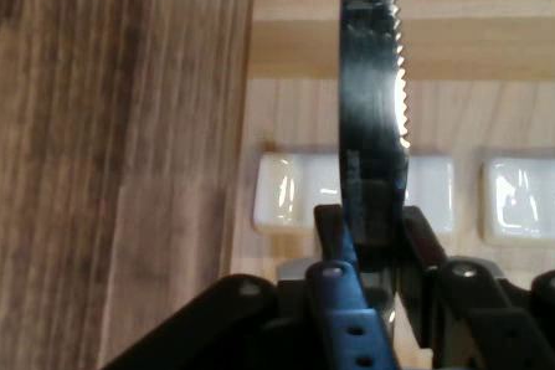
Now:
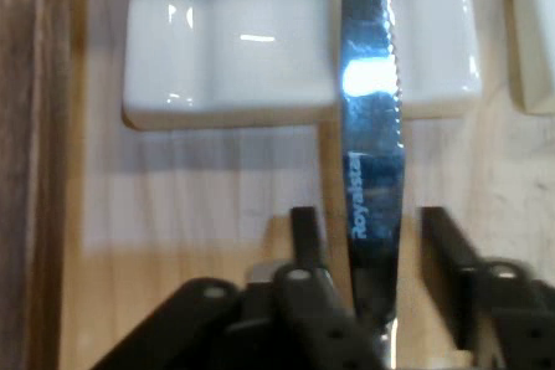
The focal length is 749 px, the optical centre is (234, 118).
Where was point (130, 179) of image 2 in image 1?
[254, 260]
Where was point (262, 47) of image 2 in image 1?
[332, 194]
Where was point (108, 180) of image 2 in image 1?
[241, 260]
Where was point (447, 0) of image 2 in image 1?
[439, 176]
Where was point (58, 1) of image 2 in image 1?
[235, 187]
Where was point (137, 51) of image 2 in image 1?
[262, 190]
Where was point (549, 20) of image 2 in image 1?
[497, 193]
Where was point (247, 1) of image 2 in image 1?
[326, 167]
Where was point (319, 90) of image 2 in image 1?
hidden
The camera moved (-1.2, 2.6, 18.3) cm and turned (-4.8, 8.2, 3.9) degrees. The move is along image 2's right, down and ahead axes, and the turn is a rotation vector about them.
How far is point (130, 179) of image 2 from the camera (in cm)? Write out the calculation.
Same point in image 1: (254, 260)
Lens distortion: small
Without the rotation = (254, 260) rotated by (4.8, -8.2, -3.9) degrees = (154, 198)
Disparity in x = 154 - 130 = 24 px
Pixels from centre = 154 - 234 = -80 px
Depth = (focal length * move right - pixels from centre * move ahead) / disparity = (749 * (-1.2) - (-80) * 18.3) / 24 = (-898.8 - (-1464)) / 24 = 565.2 / 24 = 23.6 cm
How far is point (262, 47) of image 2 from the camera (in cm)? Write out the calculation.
Same point in image 1: (332, 194)
Lens distortion: small
Without the rotation = (332, 194) rotated by (4.8, -8.2, -3.9) degrees = (227, 127)
Disparity in y = 127 - 47 = 80 px
Pixels from centre = 127 - 118 = 9 px
Depth = (focal length * move down - pixels from centre * move ahead) / disparity = (749 * 2.6 - 9 * 18.3) / 80 = (1947.4 - 164.7) / 80 = 1782.7 / 80 = 22.3 cm
